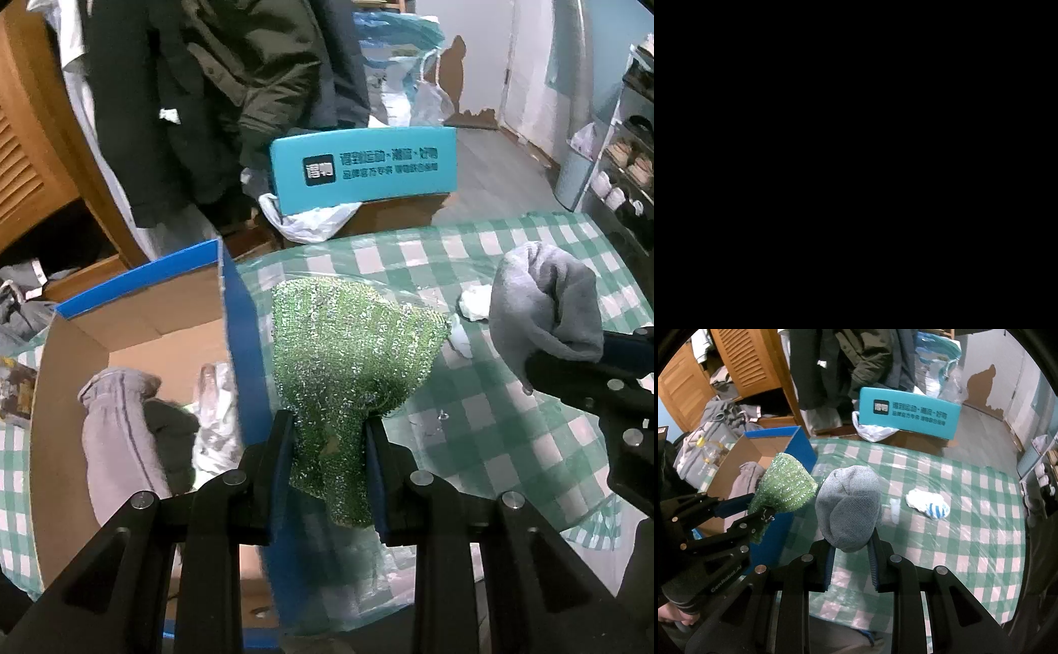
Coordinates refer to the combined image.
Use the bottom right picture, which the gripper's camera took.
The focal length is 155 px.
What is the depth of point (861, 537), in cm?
9.4
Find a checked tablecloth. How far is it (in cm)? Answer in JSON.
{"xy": [945, 528], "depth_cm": 27.5}
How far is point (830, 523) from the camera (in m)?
0.096
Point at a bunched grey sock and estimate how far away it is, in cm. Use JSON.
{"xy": [849, 504], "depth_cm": 9.7}
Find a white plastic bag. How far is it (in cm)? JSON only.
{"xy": [873, 429], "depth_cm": 49.5}
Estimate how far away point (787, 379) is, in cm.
58.8
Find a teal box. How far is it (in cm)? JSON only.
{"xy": [907, 412], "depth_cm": 43.0}
